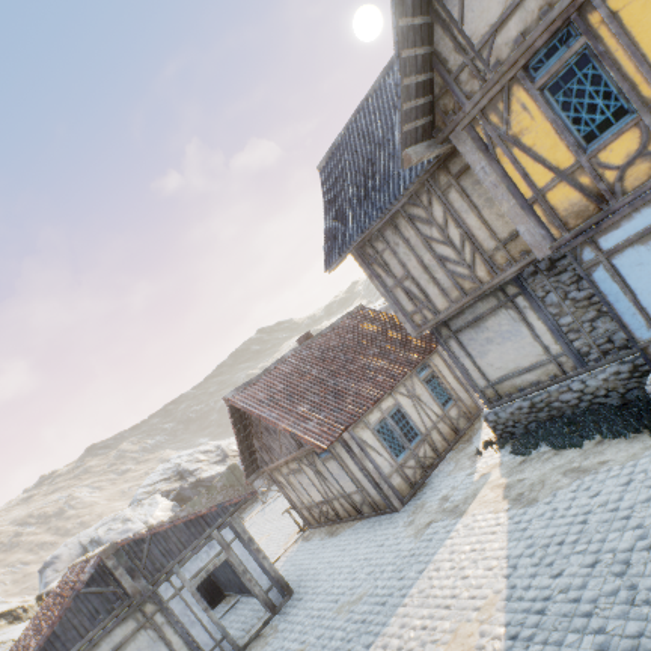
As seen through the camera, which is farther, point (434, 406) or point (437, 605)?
point (434, 406)

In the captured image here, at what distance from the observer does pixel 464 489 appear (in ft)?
40.9

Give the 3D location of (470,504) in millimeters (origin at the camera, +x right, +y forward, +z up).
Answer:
(3574, 11451, -4435)

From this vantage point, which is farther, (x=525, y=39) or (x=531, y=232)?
(x=531, y=232)

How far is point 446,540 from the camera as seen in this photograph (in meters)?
10.6

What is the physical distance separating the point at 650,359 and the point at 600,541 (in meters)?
3.63

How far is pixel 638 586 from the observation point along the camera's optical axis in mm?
6123

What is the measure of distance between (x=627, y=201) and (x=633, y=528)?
17.3ft

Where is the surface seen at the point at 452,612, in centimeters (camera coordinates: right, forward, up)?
(227, 806, -513)

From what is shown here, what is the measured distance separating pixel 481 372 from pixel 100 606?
1158 cm

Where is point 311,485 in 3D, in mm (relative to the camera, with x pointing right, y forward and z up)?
(-521, 16758, -5833)

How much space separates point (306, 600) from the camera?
1249cm

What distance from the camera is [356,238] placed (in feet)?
42.5

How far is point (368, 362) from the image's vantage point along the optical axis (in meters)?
17.2

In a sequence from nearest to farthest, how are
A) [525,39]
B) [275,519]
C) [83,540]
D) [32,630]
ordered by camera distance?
[525,39]
[32,630]
[275,519]
[83,540]

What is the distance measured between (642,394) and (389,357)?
8138 mm

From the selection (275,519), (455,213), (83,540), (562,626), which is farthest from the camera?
(83,540)

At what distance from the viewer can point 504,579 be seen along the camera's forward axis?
8.01 m

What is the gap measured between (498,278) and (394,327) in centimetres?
806

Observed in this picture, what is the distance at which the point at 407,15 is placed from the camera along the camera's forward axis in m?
8.72

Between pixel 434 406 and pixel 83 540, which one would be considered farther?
pixel 83 540

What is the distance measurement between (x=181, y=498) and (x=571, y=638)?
3369 centimetres

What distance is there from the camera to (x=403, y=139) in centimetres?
929
